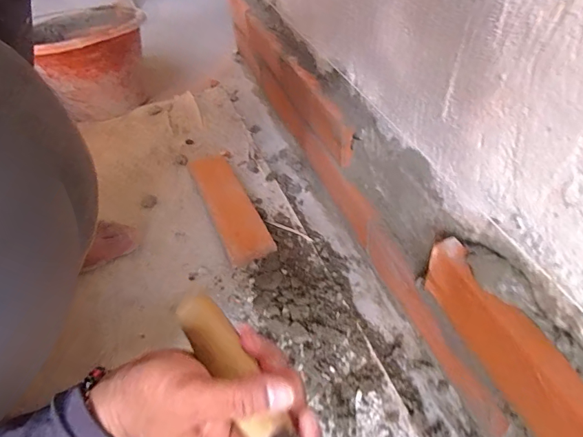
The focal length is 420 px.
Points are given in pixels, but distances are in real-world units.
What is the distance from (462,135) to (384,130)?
0.130 meters

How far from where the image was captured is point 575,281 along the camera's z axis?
0.266 metres

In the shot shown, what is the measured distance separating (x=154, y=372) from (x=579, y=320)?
26.9 cm

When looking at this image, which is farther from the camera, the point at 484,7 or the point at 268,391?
the point at 484,7

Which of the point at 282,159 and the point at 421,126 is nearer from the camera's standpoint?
the point at 421,126

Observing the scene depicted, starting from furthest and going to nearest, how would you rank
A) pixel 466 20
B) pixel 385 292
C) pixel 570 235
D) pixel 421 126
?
pixel 385 292 → pixel 421 126 → pixel 466 20 → pixel 570 235

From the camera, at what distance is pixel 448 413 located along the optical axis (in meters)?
0.392

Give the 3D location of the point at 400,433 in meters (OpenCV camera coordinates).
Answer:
(0.096, 0.190, 0.373)

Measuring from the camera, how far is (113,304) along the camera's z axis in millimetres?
501

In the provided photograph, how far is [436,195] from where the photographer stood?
15.32 inches

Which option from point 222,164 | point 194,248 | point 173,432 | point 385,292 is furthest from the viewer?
point 222,164

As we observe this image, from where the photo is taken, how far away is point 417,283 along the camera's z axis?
15.99 inches

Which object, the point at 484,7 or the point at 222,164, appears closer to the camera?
the point at 484,7

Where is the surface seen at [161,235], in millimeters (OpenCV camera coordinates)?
(-180, 24, 577)

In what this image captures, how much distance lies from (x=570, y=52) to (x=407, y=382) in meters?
0.314

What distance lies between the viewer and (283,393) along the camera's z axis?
0.226m

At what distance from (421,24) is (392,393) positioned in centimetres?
32.7

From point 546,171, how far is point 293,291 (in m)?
0.291

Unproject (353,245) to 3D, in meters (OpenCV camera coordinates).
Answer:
(0.081, 0.035, 0.548)

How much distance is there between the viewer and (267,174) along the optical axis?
0.651 m

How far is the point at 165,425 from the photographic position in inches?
8.83

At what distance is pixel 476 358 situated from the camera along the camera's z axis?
0.345m

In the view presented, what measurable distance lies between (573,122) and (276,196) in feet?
1.391
